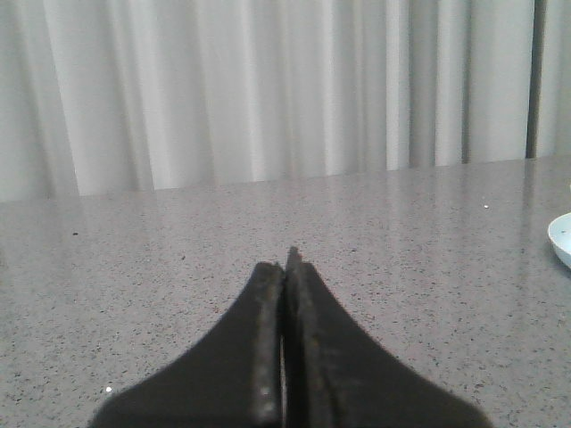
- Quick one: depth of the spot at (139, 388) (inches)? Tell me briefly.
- Looking through the camera, the spot at (139, 388) is about 2.4 inches away.
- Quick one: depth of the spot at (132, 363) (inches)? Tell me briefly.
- Looking through the camera, the spot at (132, 363) is about 11.4 inches away.
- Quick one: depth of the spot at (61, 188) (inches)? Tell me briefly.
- Looking through the camera, the spot at (61, 188) is about 30.3 inches away.
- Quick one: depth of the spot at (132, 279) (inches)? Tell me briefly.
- Looking through the camera, the spot at (132, 279) is about 16.4 inches away.
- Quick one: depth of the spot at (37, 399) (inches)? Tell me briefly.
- Looking through the camera, the spot at (37, 399) is about 10.3 inches away.
